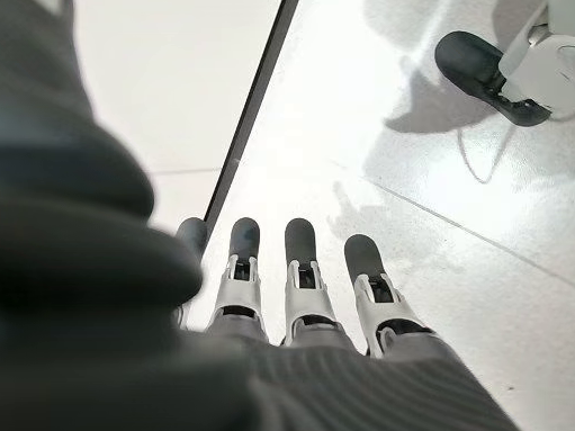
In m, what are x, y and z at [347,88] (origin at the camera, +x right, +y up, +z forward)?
(0.110, 0.240, 0.662)

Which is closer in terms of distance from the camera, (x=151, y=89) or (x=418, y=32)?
(x=151, y=89)

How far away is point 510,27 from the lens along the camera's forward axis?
0.564 metres

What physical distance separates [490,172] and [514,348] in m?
0.305

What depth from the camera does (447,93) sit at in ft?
1.990

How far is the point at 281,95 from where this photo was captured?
27.87 inches

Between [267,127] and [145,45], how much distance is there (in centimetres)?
36.2

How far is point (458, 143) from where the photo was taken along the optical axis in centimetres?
61.2

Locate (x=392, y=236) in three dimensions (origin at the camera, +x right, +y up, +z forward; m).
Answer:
(0.197, -0.042, 0.672)

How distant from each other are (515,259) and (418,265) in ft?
0.473

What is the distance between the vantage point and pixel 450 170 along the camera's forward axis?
2.040 feet

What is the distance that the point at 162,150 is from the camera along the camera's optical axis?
497 mm

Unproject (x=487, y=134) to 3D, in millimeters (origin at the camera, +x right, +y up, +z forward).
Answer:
(319, 130, 594)

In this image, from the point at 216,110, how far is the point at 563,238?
0.579m

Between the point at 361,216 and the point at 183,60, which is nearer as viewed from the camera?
the point at 183,60

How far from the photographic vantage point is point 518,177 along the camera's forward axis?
1.921 feet

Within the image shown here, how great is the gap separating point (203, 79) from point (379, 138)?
1.117ft

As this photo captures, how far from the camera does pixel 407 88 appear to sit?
2.055ft

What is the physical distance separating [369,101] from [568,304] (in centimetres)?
45.6

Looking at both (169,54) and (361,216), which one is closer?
(169,54)

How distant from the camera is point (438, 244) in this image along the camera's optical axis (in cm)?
64.6
